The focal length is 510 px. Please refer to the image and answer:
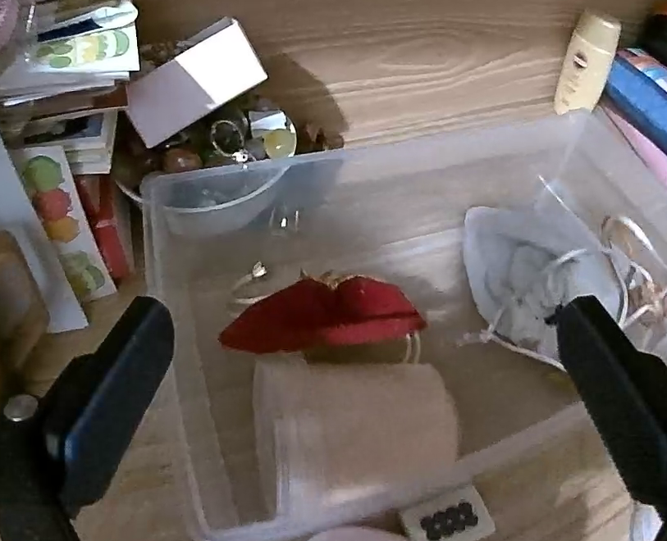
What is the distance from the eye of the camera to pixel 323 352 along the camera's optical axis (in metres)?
0.198

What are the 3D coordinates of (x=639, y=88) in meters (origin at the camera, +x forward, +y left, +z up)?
(0.338, -0.252, 0.138)

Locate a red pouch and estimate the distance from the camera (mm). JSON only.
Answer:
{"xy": [322, 318], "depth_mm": 209}

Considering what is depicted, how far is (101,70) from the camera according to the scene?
173 millimetres

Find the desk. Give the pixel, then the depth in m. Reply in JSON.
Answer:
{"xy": [449, 18], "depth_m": 0.323}

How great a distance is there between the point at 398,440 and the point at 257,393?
54 mm

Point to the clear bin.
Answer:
[637,158]

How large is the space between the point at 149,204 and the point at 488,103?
0.999ft

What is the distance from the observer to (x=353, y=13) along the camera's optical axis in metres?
0.298

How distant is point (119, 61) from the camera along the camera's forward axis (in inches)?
6.98

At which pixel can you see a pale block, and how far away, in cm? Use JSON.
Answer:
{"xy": [449, 520], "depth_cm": 18.5}

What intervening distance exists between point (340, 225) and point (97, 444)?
0.715 ft

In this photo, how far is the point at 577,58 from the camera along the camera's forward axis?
1.164ft

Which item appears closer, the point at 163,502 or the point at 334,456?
the point at 334,456

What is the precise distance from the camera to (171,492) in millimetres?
202

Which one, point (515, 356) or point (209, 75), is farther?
point (515, 356)

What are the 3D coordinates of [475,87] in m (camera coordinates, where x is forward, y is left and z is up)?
(0.378, -0.115, 0.146)

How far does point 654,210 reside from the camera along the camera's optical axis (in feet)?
0.771

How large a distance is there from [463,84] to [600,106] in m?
0.161

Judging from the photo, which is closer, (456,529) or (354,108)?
(456,529)

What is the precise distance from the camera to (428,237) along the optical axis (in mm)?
307
